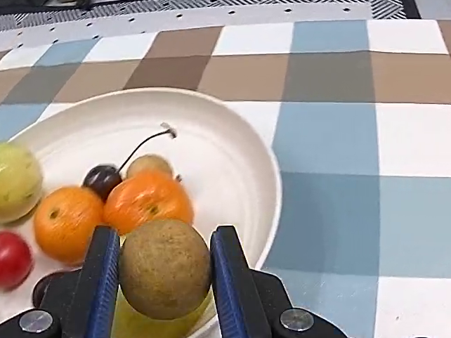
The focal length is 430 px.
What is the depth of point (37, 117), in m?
0.36
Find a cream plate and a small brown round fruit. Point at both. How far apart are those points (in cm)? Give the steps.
Cream plate: at (226, 167), depth ≈ 24.3 cm
Small brown round fruit: at (164, 258), depth ≈ 10.8 cm
Difference in the image plane ≈ 3.8 cm
Depth difference = 24.3 − 10.8 = 13.5 cm
Distance = √(difference in the image plane² + depth difference²) = √(3.8² + 13.5²) = 14.0 cm
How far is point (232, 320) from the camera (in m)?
0.08
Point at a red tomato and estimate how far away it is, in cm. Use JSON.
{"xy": [3, 258], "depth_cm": 20.8}
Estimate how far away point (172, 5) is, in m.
1.64
